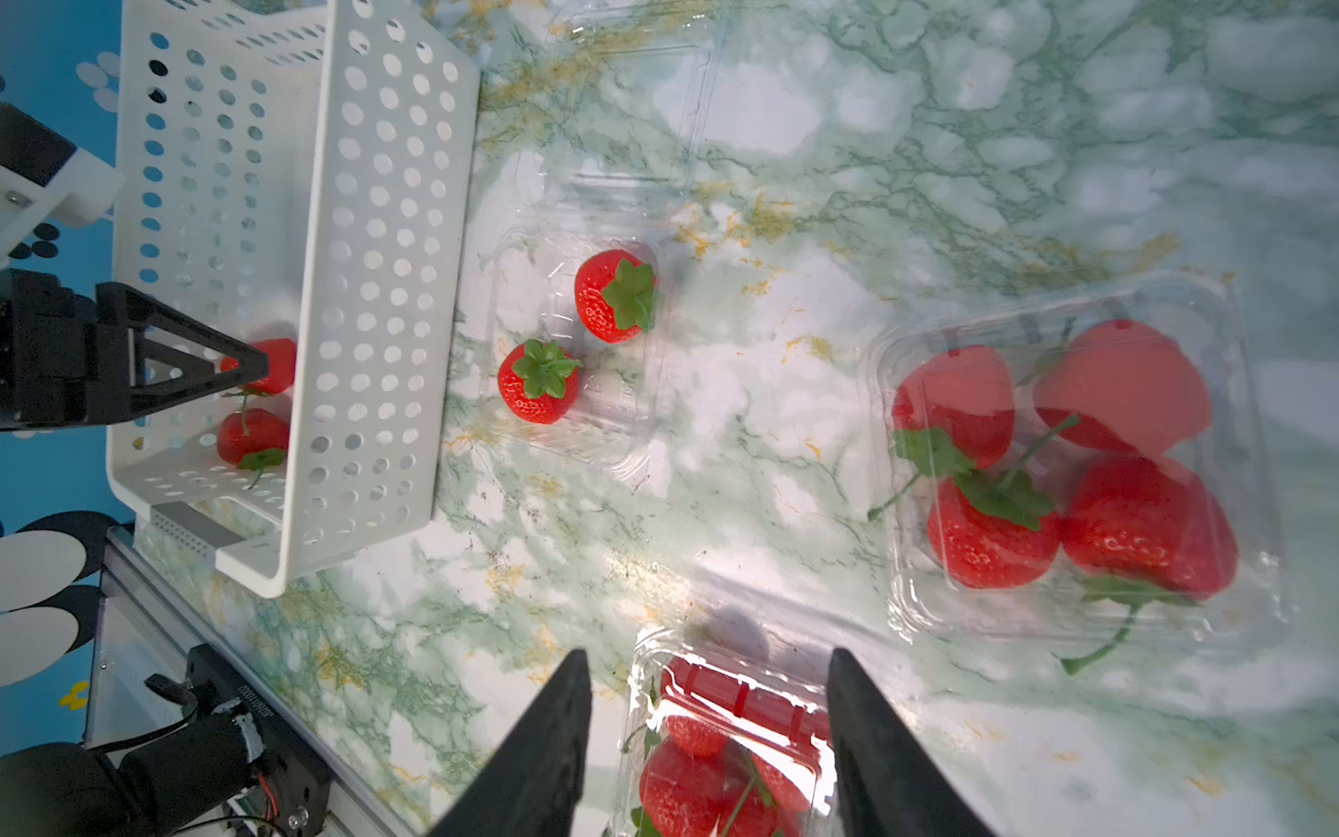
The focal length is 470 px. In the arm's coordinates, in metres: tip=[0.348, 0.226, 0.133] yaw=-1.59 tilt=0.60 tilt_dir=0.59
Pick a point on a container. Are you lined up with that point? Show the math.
Container: pixel (1118, 376)
Where the gripper would land if lowered vertically: (797, 536)
Offset right in the picture ≈ 0.102 m
Offset up in the picture ≈ 0.062 m
Picture right, in the arm's axes = (cos(yaw), sin(yaw)) = (cos(-1.59), sin(-1.59)) = (-0.019, -1.000)
Picture up, in the arm's axes = (-sin(yaw), cos(yaw)) = (1.000, -0.019)
Move = offset right × picture right + offset up × picture up = 0.102 × (-0.019, -1.000) + 0.062 × (1.000, -0.019) = (0.060, -0.103) m
New position = tip + move = (0.348, 0.226) + (0.060, -0.103) = (0.408, 0.123) m
Distance to move = √(0.060² + (-0.103)²) = 0.119 m
Lined up (within 0.02 m)? 0.119 ≥ 0.02, so no
